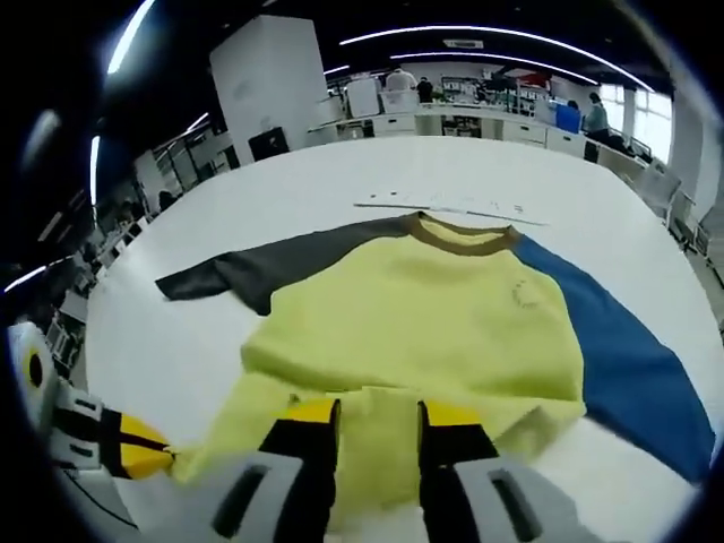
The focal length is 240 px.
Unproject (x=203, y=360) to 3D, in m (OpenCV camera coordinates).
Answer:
(-0.182, 0.074, 0.198)

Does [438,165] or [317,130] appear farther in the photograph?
[317,130]

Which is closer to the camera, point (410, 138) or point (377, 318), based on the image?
point (377, 318)

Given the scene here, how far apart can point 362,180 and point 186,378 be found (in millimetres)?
455

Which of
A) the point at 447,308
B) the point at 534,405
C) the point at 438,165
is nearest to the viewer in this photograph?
the point at 534,405

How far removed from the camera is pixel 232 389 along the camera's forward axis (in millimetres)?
169

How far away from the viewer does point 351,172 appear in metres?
0.508

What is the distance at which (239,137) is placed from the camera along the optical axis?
7.113ft

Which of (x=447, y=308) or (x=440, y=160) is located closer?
(x=447, y=308)

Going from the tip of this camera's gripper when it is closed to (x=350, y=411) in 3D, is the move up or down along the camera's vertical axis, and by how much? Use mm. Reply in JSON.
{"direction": "down", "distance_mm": 22}

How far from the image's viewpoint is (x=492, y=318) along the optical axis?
0.173m

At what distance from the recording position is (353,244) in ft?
0.913

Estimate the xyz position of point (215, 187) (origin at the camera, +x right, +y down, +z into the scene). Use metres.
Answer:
(-0.789, -0.515, 0.914)

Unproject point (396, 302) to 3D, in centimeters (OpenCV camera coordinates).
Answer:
(1.9, 1.0, 20.4)

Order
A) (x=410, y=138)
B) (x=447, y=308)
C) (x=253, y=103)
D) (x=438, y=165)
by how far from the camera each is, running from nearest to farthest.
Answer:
(x=447, y=308), (x=438, y=165), (x=410, y=138), (x=253, y=103)

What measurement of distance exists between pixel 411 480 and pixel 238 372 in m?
0.169

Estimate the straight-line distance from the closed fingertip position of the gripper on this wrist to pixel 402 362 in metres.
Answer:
0.039

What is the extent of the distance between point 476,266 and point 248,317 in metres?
0.241

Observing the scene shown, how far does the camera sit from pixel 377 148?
25.92 inches

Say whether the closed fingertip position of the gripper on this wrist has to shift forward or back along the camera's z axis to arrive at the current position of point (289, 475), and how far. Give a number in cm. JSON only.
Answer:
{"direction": "back", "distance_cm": 7.8}

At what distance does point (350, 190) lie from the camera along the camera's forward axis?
42.3 cm

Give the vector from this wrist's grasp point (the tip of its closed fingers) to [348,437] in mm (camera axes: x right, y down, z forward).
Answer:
(-27, 36, 1)

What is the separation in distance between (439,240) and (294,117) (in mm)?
2834

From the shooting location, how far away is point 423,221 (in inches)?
11.31

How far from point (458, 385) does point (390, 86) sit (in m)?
4.501

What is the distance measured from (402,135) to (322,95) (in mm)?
1573

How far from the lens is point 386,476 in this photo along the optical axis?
0.354 ft
